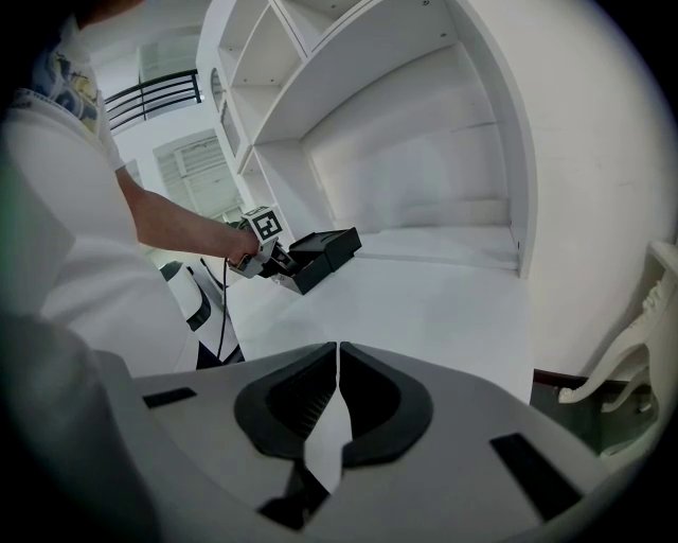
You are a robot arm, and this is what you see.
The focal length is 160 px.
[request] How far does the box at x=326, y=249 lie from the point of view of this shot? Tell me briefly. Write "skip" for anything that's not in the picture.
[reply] Around 16.8 in.
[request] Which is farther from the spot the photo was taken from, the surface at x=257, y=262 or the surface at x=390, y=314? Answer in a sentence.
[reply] It would be the surface at x=257, y=262.
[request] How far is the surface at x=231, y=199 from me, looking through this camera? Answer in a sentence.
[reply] It's roughly 154.9 in from the lens.
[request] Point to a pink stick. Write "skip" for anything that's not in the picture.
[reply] skip
